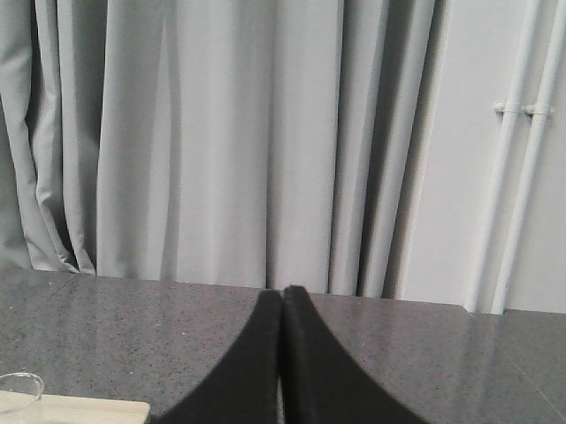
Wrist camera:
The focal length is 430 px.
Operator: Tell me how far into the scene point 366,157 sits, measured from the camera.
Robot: 715 millimetres
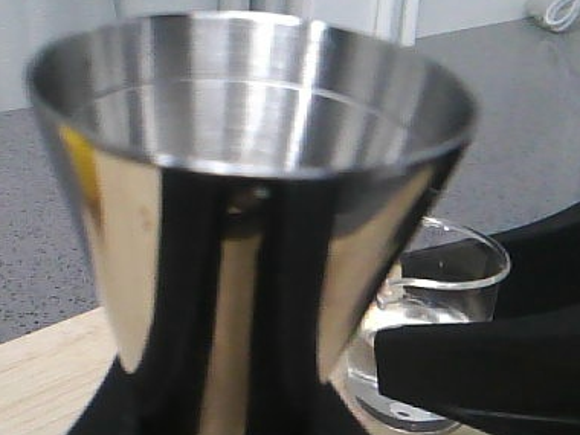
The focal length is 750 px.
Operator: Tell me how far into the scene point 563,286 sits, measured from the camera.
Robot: 278 millimetres
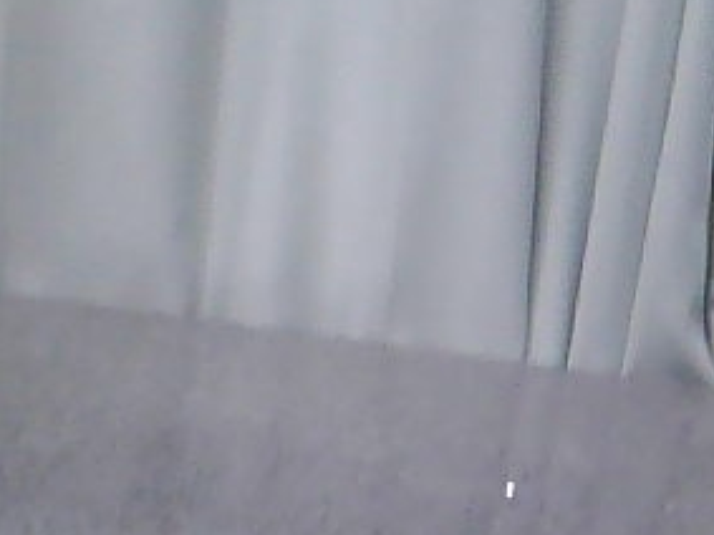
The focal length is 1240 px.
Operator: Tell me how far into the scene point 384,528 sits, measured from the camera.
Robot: 486 millimetres
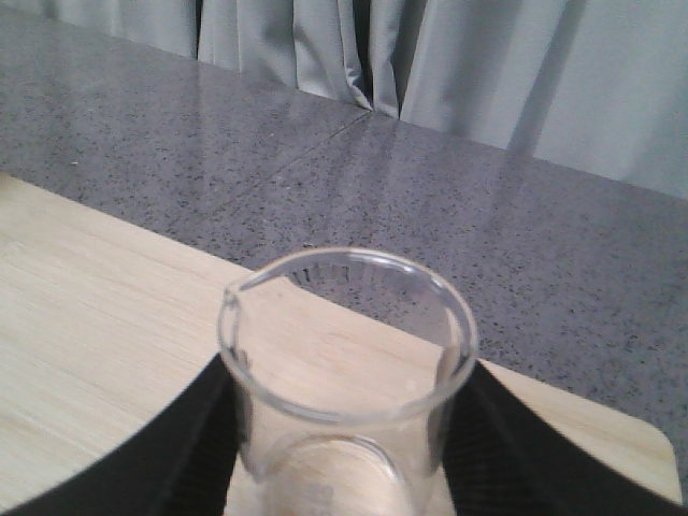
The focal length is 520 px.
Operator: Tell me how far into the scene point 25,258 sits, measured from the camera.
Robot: 200 millimetres
